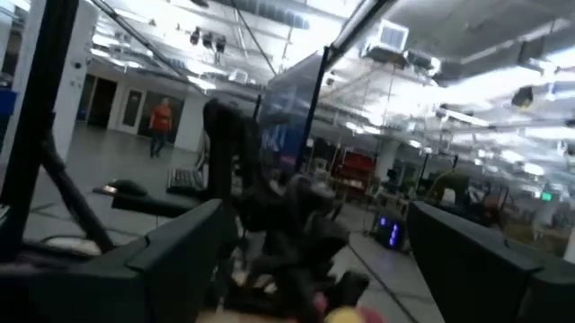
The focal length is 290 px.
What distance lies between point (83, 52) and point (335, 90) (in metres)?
3.740

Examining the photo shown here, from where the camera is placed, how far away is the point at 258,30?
431.4cm

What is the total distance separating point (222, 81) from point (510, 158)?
486.4 centimetres

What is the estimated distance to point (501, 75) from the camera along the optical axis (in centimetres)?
409.0

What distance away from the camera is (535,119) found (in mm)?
4329

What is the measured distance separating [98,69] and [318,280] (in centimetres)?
593.5

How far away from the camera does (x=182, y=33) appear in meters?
4.867

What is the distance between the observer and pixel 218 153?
23.58 inches

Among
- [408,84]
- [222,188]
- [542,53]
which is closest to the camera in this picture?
[222,188]

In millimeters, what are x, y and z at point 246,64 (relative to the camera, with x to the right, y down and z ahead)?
(-684, -1647, 4875)

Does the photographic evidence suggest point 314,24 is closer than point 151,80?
Yes

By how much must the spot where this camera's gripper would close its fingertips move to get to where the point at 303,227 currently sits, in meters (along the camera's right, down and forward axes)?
(0.013, 0.079, 0.328)

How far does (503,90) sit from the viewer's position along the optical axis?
4.470 metres

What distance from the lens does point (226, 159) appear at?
605 mm

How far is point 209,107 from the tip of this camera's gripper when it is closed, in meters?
0.534

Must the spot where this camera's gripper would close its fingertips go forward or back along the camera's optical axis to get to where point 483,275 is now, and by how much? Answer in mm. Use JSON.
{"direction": "back", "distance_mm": 40}

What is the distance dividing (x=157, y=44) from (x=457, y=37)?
14.918 ft

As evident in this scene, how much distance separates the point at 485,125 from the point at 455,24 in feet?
6.776

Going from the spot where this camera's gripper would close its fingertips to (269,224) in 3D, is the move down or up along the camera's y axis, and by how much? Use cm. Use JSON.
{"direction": "down", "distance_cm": 8.2}

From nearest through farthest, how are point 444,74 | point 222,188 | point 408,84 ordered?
point 222,188, point 444,74, point 408,84

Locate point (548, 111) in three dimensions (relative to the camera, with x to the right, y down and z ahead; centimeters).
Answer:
(378.2, -73.6, 418.5)

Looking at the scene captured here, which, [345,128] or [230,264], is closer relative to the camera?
[230,264]

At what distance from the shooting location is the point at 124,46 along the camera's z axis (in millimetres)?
4933

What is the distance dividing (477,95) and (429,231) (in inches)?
224.17

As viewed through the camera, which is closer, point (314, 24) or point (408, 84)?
point (314, 24)

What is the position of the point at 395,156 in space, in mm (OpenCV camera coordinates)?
(1912, -104, 5144)

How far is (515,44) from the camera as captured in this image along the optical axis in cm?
351.6
